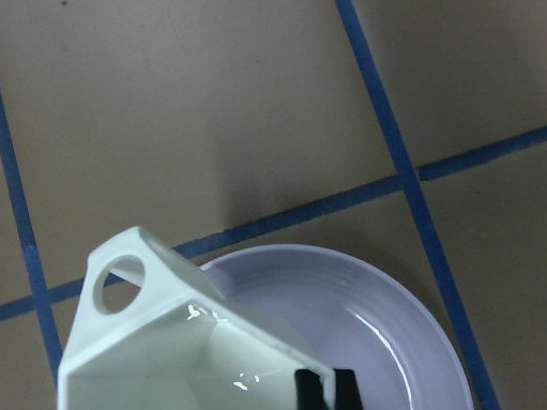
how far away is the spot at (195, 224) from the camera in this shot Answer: About 0.294 m.
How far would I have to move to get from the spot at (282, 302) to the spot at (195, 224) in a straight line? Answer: About 0.069 m.
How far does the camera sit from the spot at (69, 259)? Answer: About 0.301 m.
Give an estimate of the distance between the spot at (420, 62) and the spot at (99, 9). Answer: About 0.200 m.
